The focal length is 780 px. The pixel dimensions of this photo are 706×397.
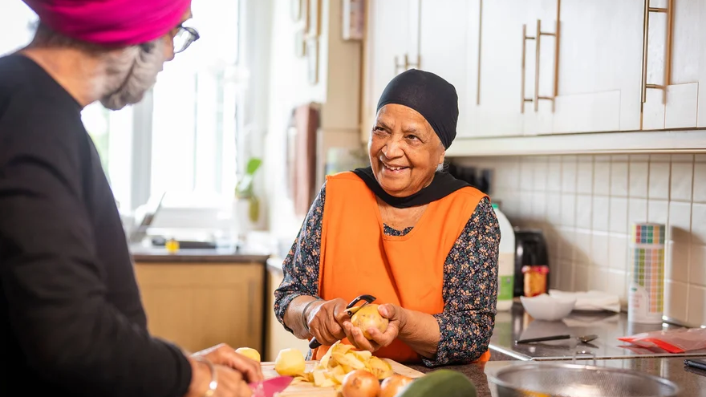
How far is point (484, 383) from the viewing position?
1424 millimetres

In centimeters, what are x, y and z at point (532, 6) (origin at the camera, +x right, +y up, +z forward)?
(48, 52, 211)

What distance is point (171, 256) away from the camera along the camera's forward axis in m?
3.61

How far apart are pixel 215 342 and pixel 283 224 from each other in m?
0.73

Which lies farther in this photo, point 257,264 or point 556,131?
point 257,264

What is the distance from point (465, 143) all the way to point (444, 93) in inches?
34.0

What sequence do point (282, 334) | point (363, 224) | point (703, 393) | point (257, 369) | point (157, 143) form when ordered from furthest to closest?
point (157, 143), point (282, 334), point (363, 224), point (703, 393), point (257, 369)

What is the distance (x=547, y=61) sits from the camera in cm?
204

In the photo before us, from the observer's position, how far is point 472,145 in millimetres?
2470

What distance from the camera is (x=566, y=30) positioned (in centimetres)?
197

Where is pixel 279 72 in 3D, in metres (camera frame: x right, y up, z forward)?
(-0.41, 0.70, 4.34)

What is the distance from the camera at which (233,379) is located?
0.94m

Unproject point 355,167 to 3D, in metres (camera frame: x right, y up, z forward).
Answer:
(0.01, 0.14, 3.51)

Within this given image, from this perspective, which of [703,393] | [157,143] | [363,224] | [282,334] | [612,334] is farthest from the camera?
[157,143]

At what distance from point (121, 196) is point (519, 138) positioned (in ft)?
9.29

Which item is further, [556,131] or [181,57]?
[181,57]

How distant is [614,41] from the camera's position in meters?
1.80

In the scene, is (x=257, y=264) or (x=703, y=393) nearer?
(x=703, y=393)

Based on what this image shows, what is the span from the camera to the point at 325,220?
173 cm

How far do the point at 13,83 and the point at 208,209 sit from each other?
373 centimetres

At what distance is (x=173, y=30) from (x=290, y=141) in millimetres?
2943

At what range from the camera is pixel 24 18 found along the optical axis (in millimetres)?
4045

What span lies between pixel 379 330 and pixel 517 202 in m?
1.56
